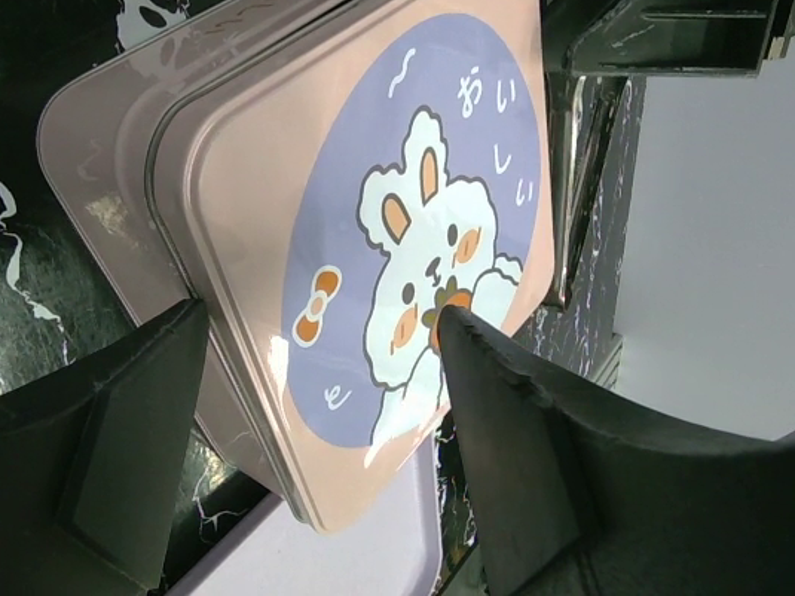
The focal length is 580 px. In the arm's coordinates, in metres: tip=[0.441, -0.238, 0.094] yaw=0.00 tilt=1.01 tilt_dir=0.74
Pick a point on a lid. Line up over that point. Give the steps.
Lid: at (349, 188)
Spot straight below the gripper: (280, 305)
Gap right in the image ≈ 0.026 m
Gap up in the image ≈ 0.030 m
Image right, in the arm's axes = (cos(yaw), sin(yaw)) = (cos(0.00), sin(0.00)) = (1.000, 0.000)
Image up, in the arm's axes = (-sin(yaw), cos(yaw)) = (0.000, 1.000)
Move = gap right * image right + gap up * image up = 0.026 * (1.000, 0.000) + 0.030 * (0.000, 1.000) = (0.026, 0.030) m
New position = tip + move = (0.441, -0.238) + (0.026, 0.030) = (0.467, -0.208) m
Distance to move = sqrt(0.026^2 + 0.030^2) = 0.040 m
Lined up before the move (within 0.02 m)? 0.040 >= 0.02, so no
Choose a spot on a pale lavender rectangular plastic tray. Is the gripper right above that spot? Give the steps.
Pale lavender rectangular plastic tray: at (385, 555)
Spot straight below the gripper: (280, 305)
Gap right in the image ≈ 0.164 m
Gap up in the image ≈ -0.242 m
Image right, in the arm's axes = (cos(yaw), sin(yaw)) = (cos(0.00), sin(0.00)) = (1.000, 0.000)
Image up, in the arm's axes = (-sin(yaw), cos(yaw)) = (0.000, 1.000)
Move = gap right * image right + gap up * image up = 0.164 * (1.000, 0.000) + (-0.242) * (0.000, 1.000) = (0.164, -0.242) m
New position = tip + move = (0.441, -0.238) + (0.164, -0.242) = (0.605, -0.480) m
Distance to move = sqrt(0.164^2 + (-0.242)^2) = 0.292 m
Lined up (within 0.02 m)? 0.292 >= 0.02, so no
